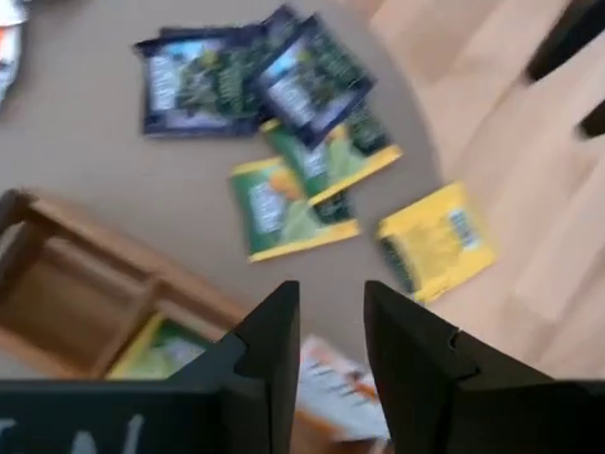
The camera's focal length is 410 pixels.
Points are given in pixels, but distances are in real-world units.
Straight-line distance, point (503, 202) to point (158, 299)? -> roughly 0.252 m
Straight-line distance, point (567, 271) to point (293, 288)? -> roughly 0.290 m
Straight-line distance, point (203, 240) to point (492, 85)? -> roughly 0.247 m
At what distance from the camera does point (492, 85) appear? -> roughly 0.316 m
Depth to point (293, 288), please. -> roughly 0.099 m
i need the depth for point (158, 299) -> roughly 0.240 m
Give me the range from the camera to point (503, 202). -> roughly 0.306 m
